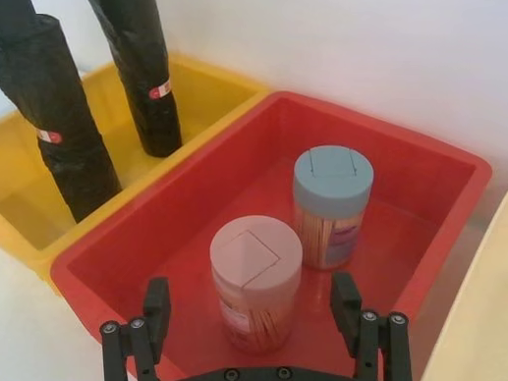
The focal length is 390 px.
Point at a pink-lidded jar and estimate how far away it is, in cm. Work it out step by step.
Location: (256, 248)
Opposite edges: (215, 284), (298, 284)
Size in the image = 298 - 215 = 83 px
Physical size ≈ 4.3 cm
Distance = focal length * physical size / size in the image = 390 * 4.3 / 83 = 20.2 cm
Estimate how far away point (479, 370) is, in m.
0.231
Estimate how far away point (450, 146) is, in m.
0.270
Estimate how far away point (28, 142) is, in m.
0.355
